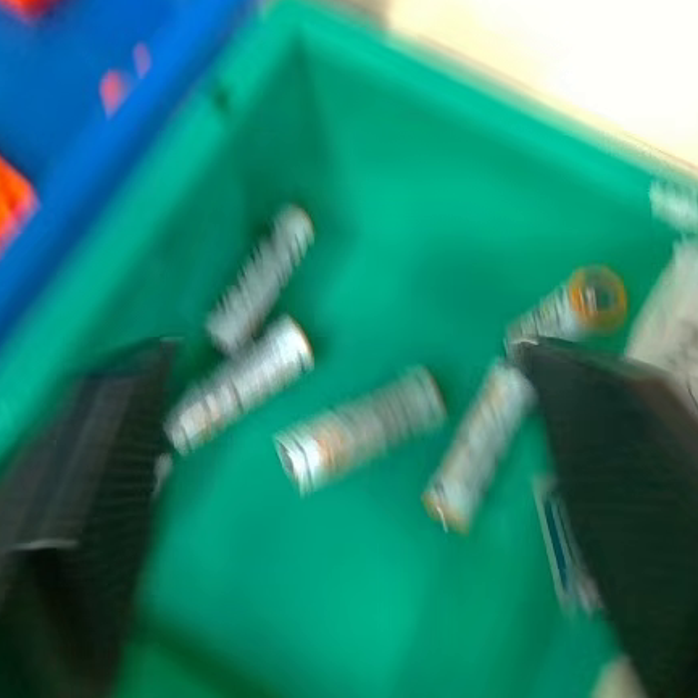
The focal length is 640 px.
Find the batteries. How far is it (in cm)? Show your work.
Location: (358, 424)
Opposite edges: (284, 468), (439, 391)
Size in the image = √((439 − 284)² + (468 − 391)²) = 173 px
Actual size ≈ 5.2 cm
Distance from the camera = focal length × actual size / size in the image = 640 × 5.2 / 173 = 19.2 cm
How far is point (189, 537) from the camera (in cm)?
18.5
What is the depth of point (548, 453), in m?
0.090
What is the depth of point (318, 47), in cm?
15.2
